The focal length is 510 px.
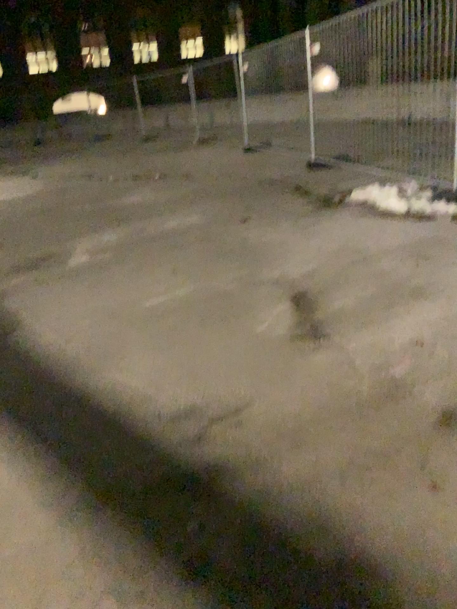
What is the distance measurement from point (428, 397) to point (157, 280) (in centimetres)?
228

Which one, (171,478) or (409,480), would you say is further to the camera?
(171,478)

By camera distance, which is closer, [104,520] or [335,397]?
[104,520]

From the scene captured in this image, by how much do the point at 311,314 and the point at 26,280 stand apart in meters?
2.62

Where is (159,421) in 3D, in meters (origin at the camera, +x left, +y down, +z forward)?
(0.31, 0.56, 2.29)

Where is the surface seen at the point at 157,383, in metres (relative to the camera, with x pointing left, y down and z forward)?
(0.36, 0.43, 2.56)

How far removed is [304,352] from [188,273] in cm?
156

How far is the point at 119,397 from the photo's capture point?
2.48 meters

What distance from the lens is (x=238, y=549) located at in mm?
1642

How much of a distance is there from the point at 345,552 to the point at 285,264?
2560 mm

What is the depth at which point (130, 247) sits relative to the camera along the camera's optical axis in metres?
4.94

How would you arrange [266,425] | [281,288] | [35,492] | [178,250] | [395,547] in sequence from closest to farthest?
[395,547] → [35,492] → [266,425] → [281,288] → [178,250]

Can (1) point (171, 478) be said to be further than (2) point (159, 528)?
Yes

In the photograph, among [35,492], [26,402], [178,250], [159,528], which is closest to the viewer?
[159,528]

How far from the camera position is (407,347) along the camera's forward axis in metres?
2.63

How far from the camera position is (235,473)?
77.0 inches

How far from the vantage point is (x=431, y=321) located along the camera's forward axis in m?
2.84

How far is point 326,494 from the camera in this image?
1815 millimetres

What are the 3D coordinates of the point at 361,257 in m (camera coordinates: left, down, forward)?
(-1.03, -0.31, 3.88)

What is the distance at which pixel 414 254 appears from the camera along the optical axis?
380 cm

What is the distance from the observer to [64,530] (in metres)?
1.78

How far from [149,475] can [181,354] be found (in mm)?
901

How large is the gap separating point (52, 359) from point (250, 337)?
1145 millimetres
